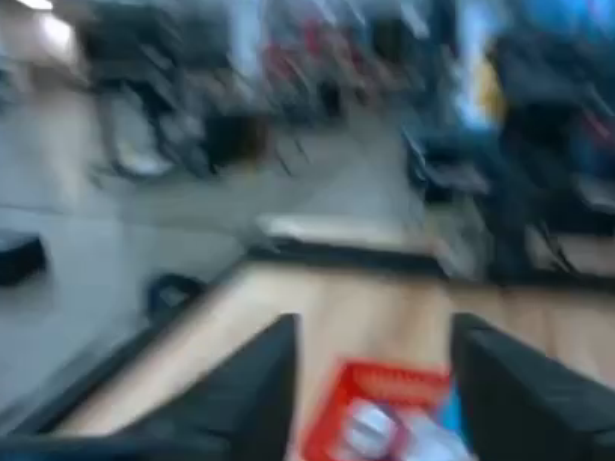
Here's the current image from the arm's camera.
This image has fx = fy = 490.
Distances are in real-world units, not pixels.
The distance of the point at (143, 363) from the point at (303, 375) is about 0.16 m.
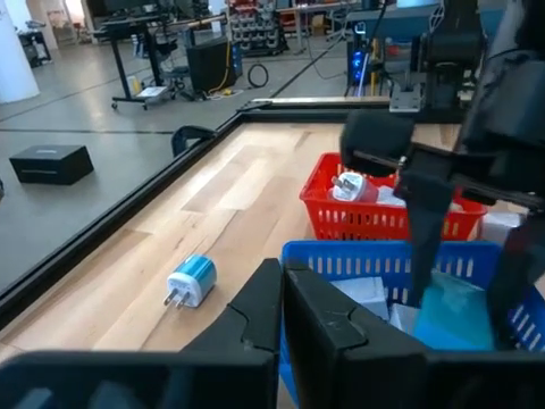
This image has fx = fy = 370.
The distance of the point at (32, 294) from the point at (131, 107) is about 4.24 m.
